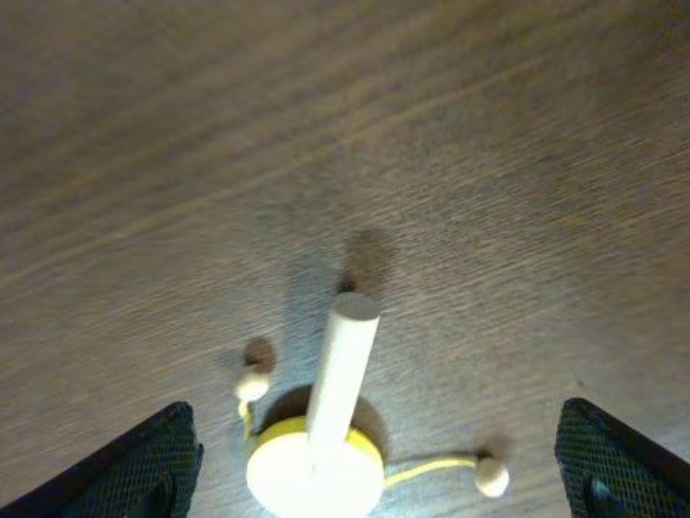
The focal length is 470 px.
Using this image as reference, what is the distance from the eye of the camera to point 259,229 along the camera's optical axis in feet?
0.51

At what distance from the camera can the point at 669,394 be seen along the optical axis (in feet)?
0.50

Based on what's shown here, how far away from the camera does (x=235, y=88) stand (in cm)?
14.0

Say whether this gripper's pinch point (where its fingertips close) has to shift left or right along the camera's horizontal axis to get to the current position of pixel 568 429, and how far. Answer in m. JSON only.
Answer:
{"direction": "right", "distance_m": 0.037}

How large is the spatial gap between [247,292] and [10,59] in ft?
0.33

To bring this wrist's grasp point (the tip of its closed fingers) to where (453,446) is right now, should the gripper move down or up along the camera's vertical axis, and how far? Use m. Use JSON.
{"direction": "down", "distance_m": 0.038}

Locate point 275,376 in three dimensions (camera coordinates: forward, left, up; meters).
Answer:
(0.177, 0.026, -0.044)

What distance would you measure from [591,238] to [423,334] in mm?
63

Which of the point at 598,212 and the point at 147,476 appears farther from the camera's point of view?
the point at 598,212

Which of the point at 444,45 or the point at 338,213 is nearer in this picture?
the point at 444,45

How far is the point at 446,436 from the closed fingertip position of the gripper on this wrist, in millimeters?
92

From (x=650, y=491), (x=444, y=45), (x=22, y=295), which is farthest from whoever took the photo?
(x=22, y=295)

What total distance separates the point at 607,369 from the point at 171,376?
160 mm

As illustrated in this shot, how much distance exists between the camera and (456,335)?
158 millimetres

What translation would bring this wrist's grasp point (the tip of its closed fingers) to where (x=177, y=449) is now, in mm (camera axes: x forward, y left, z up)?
(-6, 38, -2)

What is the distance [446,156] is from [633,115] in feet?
0.17

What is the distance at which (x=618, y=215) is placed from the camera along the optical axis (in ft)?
0.44

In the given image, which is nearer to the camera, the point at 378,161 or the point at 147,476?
the point at 147,476

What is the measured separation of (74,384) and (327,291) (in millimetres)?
116

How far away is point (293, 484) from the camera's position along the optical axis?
18.1 centimetres

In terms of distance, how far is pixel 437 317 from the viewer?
0.16 meters

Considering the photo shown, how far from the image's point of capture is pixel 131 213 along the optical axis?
16.2cm

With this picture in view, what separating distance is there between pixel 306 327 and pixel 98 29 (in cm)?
11.1

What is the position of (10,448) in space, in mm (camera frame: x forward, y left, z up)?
(216, 147, -83)

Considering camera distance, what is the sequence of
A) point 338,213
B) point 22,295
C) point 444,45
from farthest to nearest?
point 22,295, point 338,213, point 444,45

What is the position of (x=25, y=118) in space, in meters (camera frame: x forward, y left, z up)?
(0.155, 0.101, 0.045)

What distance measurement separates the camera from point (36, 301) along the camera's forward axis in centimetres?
18.2
